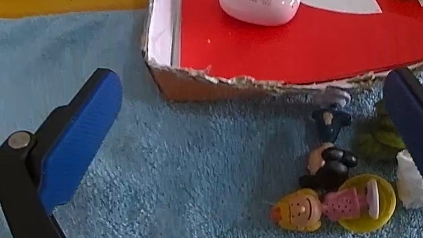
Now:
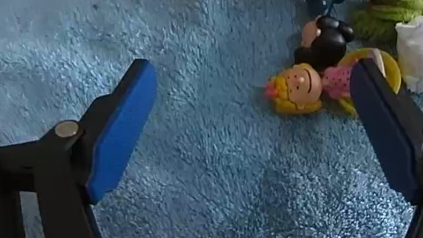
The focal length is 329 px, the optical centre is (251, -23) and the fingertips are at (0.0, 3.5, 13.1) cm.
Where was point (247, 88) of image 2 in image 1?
[255, 204]
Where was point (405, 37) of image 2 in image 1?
[403, 168]
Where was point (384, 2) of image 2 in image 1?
[388, 129]
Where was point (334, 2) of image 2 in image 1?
[342, 126]
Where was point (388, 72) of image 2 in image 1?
[382, 203]
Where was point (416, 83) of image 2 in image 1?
[411, 203]
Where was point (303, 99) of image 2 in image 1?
[303, 223]
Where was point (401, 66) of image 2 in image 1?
[398, 190]
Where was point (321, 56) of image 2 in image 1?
[324, 181]
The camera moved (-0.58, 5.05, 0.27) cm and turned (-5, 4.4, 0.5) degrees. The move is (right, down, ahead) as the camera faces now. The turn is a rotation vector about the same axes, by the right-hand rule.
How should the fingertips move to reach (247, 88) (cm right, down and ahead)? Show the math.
Match in image 1: (255, 204)
Lens distortion: too large to triangulate
Estimated depth ~ 14.0 cm
Right of the camera ~ -0.2 cm
Down from the camera ~ 4.9 cm
From the fingertips = (right, down, depth) - fingertips = (-0.2, 4.9, 14.0) - (0.0, 3.5, 13.1) = (-0.2, 1.4, 0.9) cm
Between the fingers? maybe
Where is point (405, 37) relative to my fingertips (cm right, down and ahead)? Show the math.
Match in image 1: (403, 168)
Lens distortion: too large to triangulate
Estimated depth ~ 13.4 cm
Right of the camera ~ 6.9 cm
Down from the camera ~ 2.7 cm
From the fingertips = (right, down, depth) - fingertips = (6.9, 2.7, 13.4) - (0.0, 3.5, 13.1) = (6.9, -0.8, 0.3) cm
Between the fingers? no
